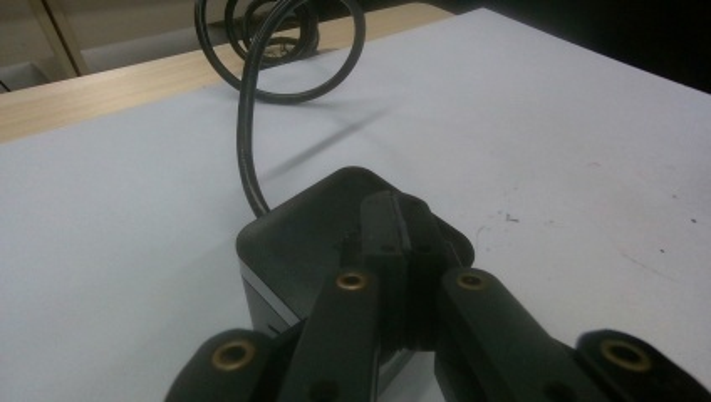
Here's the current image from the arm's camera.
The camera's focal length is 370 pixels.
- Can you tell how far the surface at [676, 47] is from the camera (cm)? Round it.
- 47 centimetres
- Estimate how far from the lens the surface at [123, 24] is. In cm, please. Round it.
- 115 centimetres
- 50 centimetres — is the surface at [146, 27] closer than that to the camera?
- nope
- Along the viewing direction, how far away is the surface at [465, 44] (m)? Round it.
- 0.38 metres
